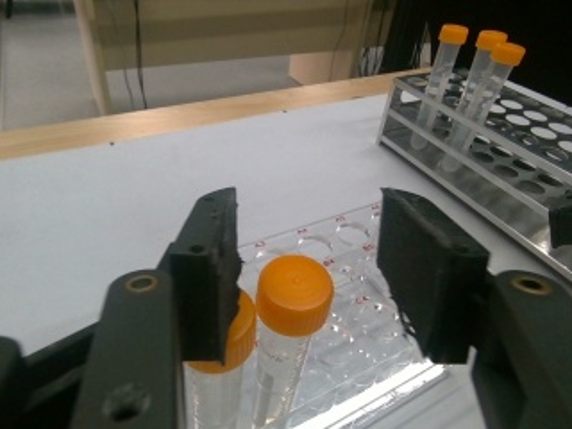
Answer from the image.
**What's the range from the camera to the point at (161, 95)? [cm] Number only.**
206

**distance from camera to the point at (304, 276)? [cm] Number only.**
11

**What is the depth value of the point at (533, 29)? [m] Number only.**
1.14

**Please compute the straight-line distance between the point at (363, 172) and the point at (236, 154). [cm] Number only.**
12

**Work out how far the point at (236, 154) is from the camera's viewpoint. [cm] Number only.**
38

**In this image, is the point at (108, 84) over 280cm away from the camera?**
no

